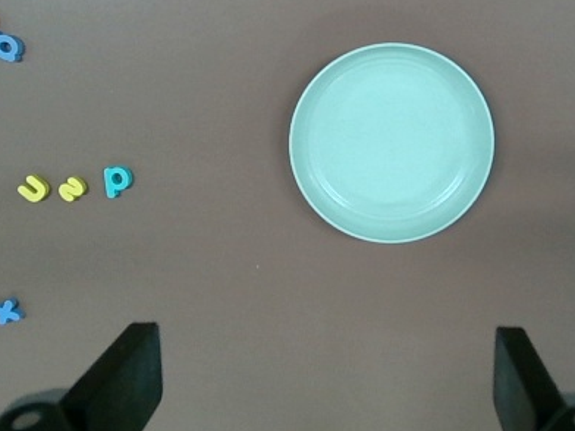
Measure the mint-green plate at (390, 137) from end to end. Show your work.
True size ≈ 19.8 cm
Opposite edges: (289, 142), (493, 142)
Apparent size = 493 − 289 = 204 px
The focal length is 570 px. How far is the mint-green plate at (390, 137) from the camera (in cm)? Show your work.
Distance from the camera = focal length × true size ÷ apparent size = 570 × 19.8 ÷ 204 = 55.3 cm
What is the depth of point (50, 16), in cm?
54.9
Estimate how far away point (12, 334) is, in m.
0.611
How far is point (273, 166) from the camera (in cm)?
57.8
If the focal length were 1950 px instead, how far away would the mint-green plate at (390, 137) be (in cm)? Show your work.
Distance from the camera = focal length × true size ÷ apparent size = 1950 × 19.8 ÷ 204 = 189.3 cm
